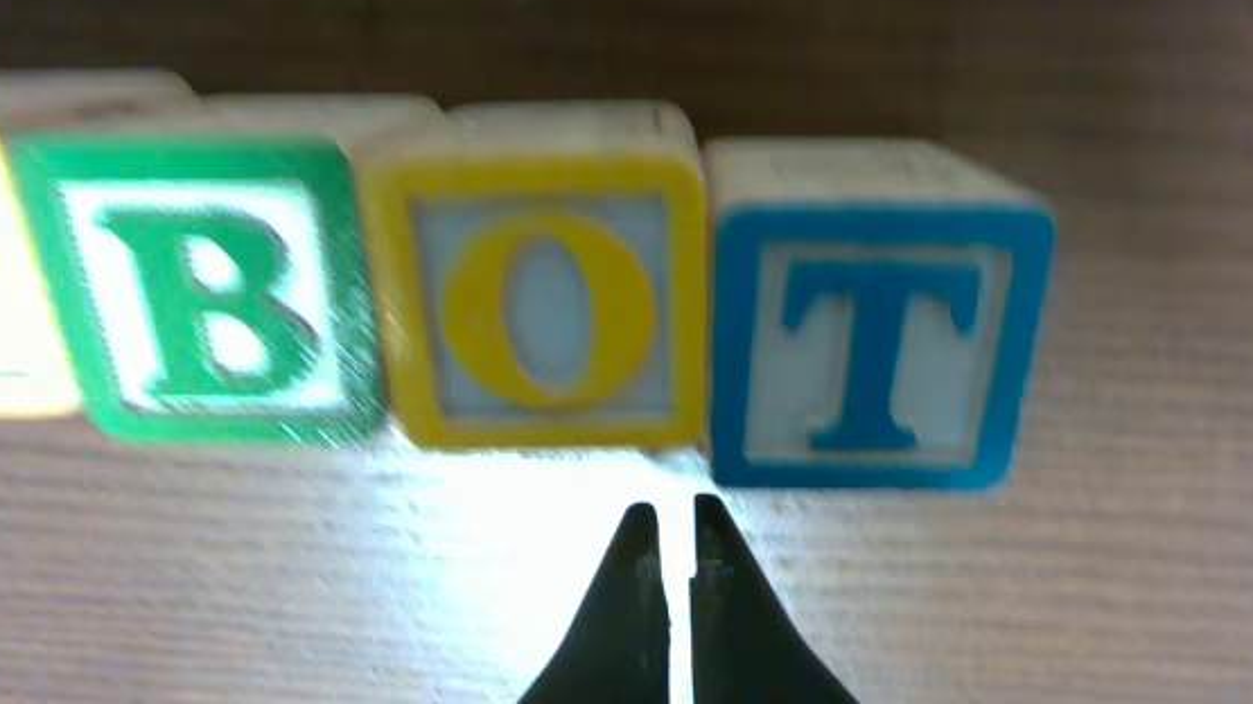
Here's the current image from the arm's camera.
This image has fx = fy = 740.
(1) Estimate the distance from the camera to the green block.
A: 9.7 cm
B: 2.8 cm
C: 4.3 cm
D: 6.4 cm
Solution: D
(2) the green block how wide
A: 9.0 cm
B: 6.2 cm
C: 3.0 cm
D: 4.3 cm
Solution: C
